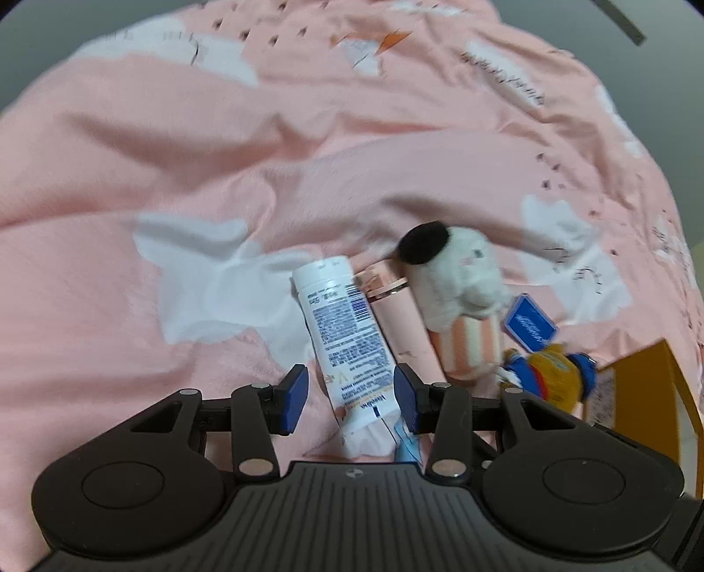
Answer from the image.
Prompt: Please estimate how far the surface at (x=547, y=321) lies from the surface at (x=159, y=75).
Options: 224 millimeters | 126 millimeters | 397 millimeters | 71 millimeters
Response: 397 millimeters

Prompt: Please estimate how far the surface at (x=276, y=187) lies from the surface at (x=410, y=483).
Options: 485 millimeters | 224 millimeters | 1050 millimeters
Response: 224 millimeters

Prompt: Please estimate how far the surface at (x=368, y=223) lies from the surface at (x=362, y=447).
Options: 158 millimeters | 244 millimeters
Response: 158 millimeters

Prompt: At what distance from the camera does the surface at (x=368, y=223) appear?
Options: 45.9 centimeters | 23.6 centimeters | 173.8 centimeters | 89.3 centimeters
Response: 23.6 centimeters

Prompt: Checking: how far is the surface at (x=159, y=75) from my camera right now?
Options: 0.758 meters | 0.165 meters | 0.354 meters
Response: 0.165 meters

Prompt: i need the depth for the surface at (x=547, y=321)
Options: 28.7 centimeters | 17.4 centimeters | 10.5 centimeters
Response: 28.7 centimeters

